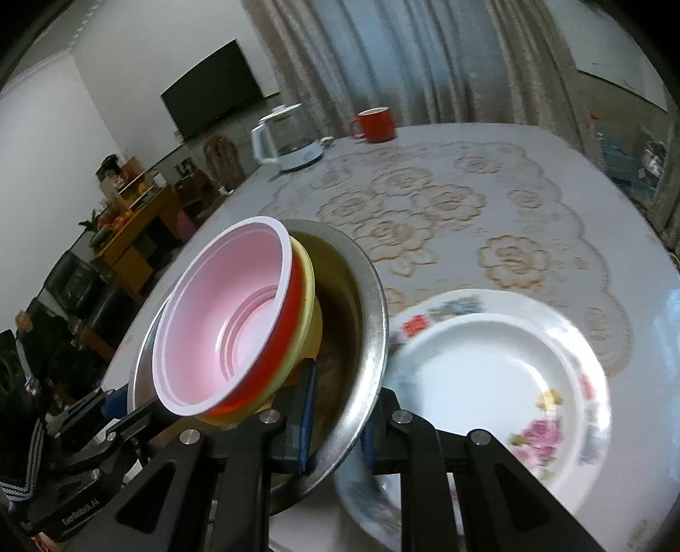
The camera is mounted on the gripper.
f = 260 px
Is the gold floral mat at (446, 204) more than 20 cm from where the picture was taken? Yes
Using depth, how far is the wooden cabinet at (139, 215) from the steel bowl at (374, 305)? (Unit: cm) Approximately 301.5 cm
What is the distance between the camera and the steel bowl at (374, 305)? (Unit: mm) Approximately 103 mm
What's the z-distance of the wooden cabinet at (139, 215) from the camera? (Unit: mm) Approximately 2104 mm
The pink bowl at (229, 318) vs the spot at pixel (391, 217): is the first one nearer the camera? Yes
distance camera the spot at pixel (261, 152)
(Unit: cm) Approximately 58.0 cm
